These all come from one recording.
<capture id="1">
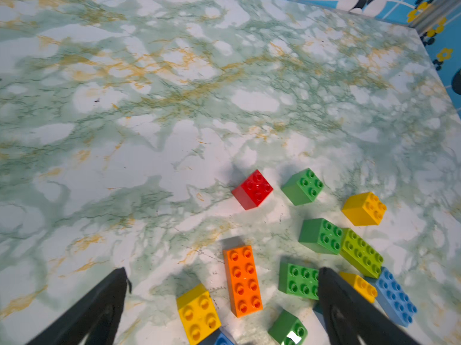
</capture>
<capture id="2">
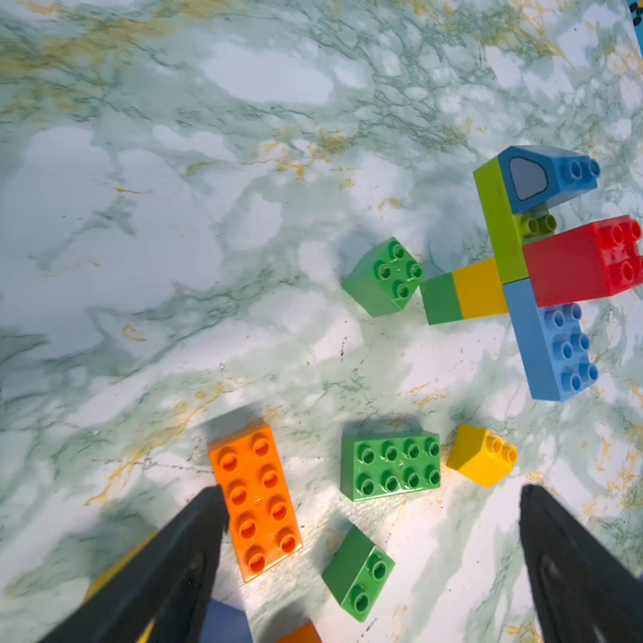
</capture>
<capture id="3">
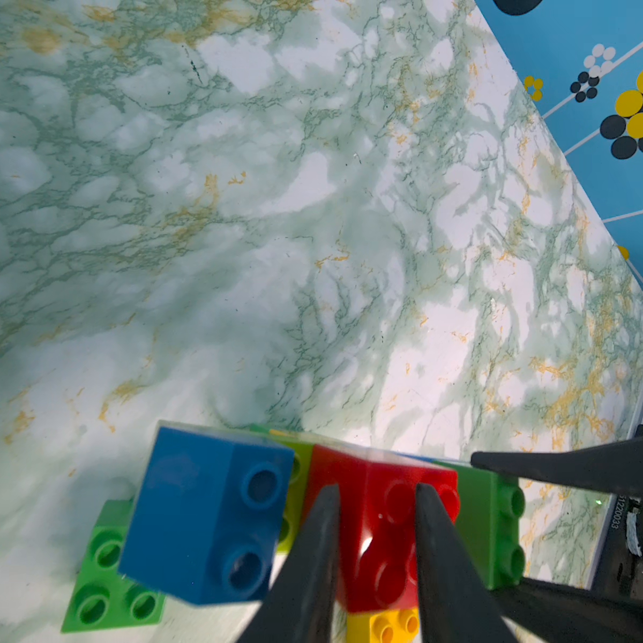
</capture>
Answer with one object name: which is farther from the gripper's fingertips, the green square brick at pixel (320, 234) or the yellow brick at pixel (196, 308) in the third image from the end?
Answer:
The green square brick
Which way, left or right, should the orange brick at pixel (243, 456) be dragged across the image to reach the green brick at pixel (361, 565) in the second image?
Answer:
Right
